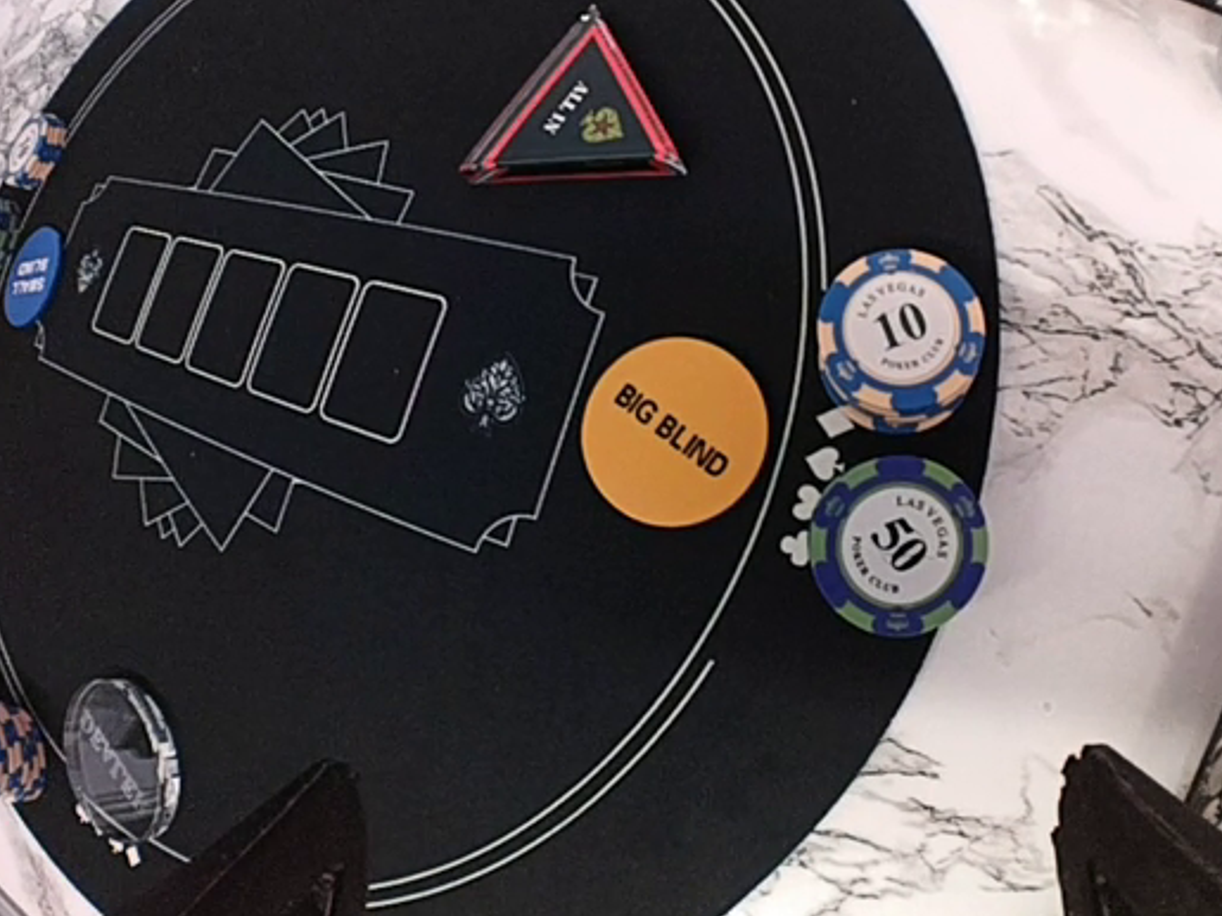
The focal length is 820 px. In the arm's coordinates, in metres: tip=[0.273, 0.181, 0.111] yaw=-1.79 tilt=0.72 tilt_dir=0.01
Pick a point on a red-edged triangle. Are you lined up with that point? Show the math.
Red-edged triangle: at (580, 122)
Where the gripper would land, going straight down: (792, 714)
Offset right in the picture ≈ -0.056 m
Offset up in the picture ≈ 0.166 m
Picture right, in the arm's axes = (cos(yaw), sin(yaw)) = (cos(-1.79), sin(-1.79)) = (-0.217, -0.976)
Picture up, in the arm's axes = (-sin(yaw), cos(yaw)) = (0.976, -0.217)
Move = offset right * picture right + offset up * picture up = -0.056 * (-0.217, -0.976) + 0.166 * (0.976, -0.217) = (0.174, 0.019) m
New position = tip + move = (0.273, 0.181) + (0.174, 0.019) = (0.447, 0.200) m
Length of the move = sqrt(0.174^2 + 0.019^2) = 0.175 m
Lined up (within 0.02 m)? 0.175 >= 0.02, so no
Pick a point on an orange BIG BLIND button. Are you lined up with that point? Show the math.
Orange BIG BLIND button: at (675, 414)
Where the gripper would land, going straight down: (792, 714)
Offset right in the picture ≈ -0.028 m
Offset up in the picture ≈ 0.076 m
Picture right, in the arm's axes = (cos(yaw), sin(yaw)) = (cos(-1.79), sin(-1.79)) = (-0.217, -0.976)
Picture up, in the arm's axes = (-sin(yaw), cos(yaw)) = (0.976, -0.217)
Move = offset right * picture right + offset up * picture up = -0.028 * (-0.217, -0.976) + 0.076 * (0.976, -0.217) = (0.080, 0.011) m
New position = tip + move = (0.273, 0.181) + (0.080, 0.011) = (0.353, 0.192) m
Length of the move = sqrt(0.080^2 + 0.011^2) = 0.081 m
Lined up (within 0.02 m)? 0.081 >= 0.02, so no
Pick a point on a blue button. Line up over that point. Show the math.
Blue button: at (39, 264)
Where the gripper would land, going straight down: (792, 714)
Offset right in the picture ≈ -0.332 m
Offset up in the picture ≈ 0.162 m
Picture right, in the arm's axes = (cos(yaw), sin(yaw)) = (cos(-1.79), sin(-1.79)) = (-0.217, -0.976)
Picture up, in the arm's axes = (-sin(yaw), cos(yaw)) = (0.976, -0.217)
Move = offset right * picture right + offset up * picture up = -0.332 * (-0.217, -0.976) + 0.162 * (0.976, -0.217) = (0.230, 0.289) m
New position = tip + move = (0.273, 0.181) + (0.230, 0.289) = (0.503, 0.470) m
Length of the move = sqrt(0.230^2 + 0.289^2) = 0.369 m
Lined up to begin with (within 0.02 m)? 0.369 >= 0.02, so no
